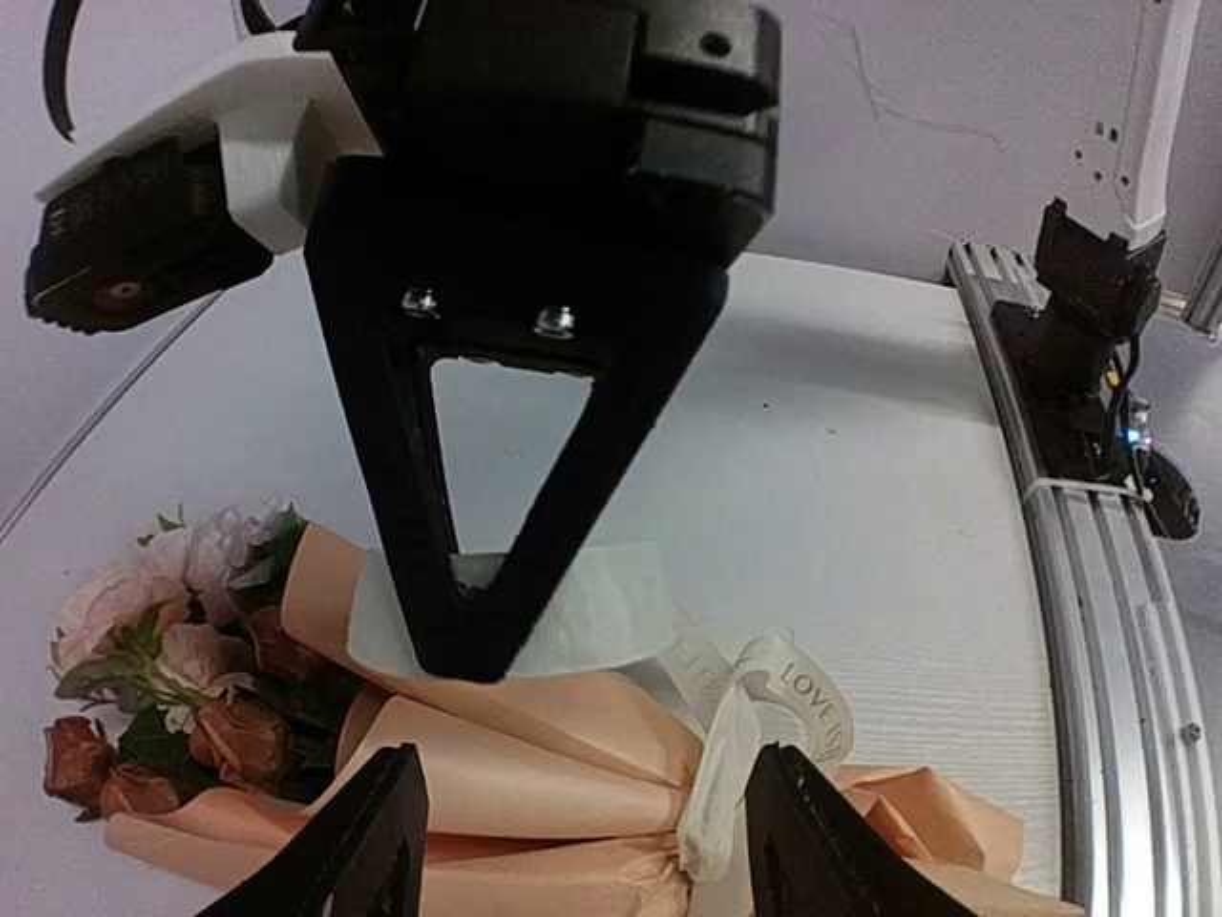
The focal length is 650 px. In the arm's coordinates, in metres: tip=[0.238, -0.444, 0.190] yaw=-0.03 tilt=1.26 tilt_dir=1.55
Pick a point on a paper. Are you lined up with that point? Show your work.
Paper: pixel (533, 774)
Where the gripper would land if lowered straight down: (604, 888)
Error right in the image ≈ -0.022 m
Error up in the image ≈ 0.032 m
Image right, in the arm's axes = (cos(yaw), sin(yaw)) = (cos(-0.03), sin(-0.03)) = (1.000, -0.030)
Image up, in the arm's axes = (-sin(yaw), cos(yaw)) = (0.030, 1.000)
Move = error right × image right + error up × image up = -0.022 × (1.000, -0.030) + 0.032 × (0.030, 1.000) = (-0.021, 0.033) m
New position = tip + move = (0.238, -0.444) + (-0.021, 0.033) = (0.217, -0.411) m
Length of the move = √((-0.021)² + 0.033²) = 0.039 m
Lined up (within 0.02 m)? 0.039 ≥ 0.02, so no
